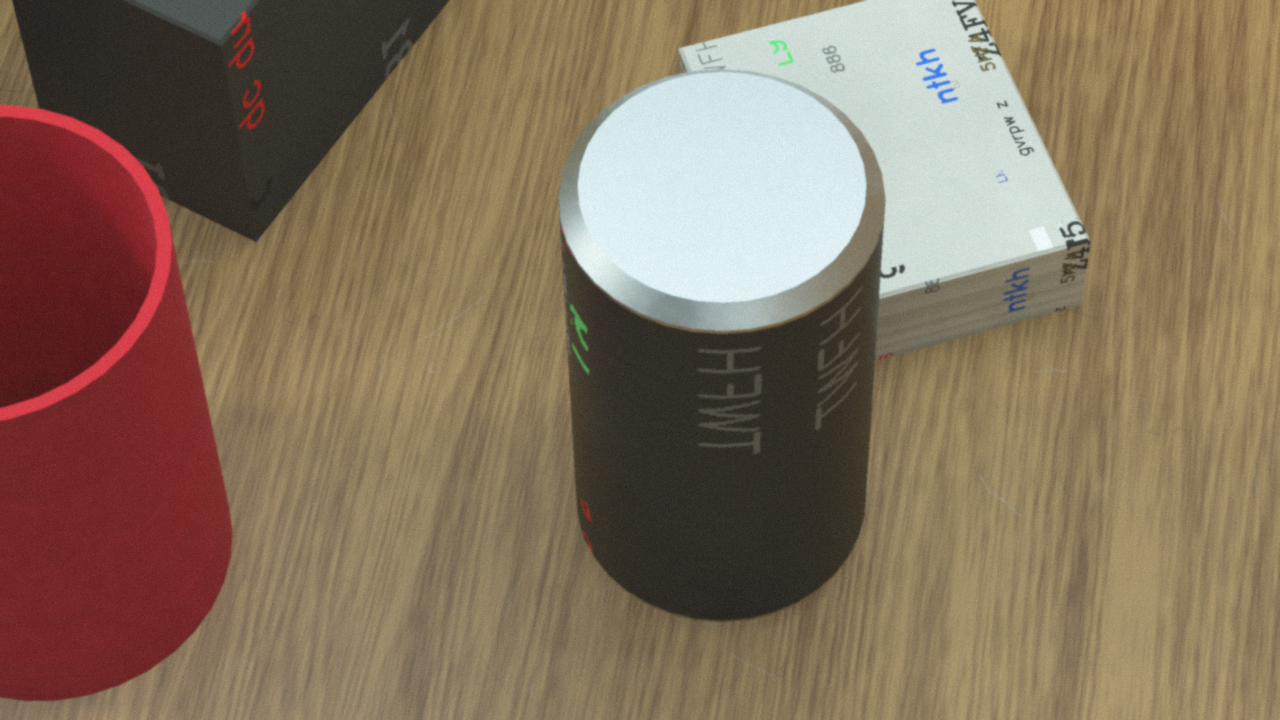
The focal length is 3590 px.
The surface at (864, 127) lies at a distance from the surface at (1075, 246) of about 0.059m.
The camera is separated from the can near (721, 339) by 0.710m.
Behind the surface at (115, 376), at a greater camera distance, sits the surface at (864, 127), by 0.134m.
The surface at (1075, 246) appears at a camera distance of 0.831m.
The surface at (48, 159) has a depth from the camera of 0.759m.
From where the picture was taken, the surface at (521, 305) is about 0.856m away.
